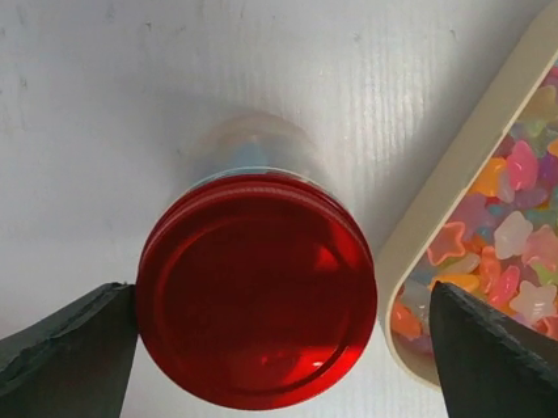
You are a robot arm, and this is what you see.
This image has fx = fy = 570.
1. What's the grasp width for the red lid? (in centimetres) Number only.
5.9
